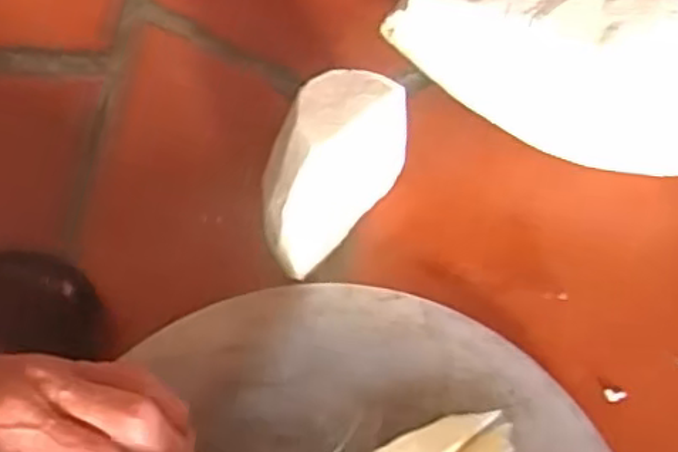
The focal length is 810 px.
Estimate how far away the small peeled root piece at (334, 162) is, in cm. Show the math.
Opposite edges: (380, 73), (285, 273)
Actual span ≈ 11.5 cm
Apparent span = √((380 − 285)² + (273 − 73)²) = 221 px
Distance = focal length × actual span / apparent span = 810 × 11.5 / 221 = 42.1 cm
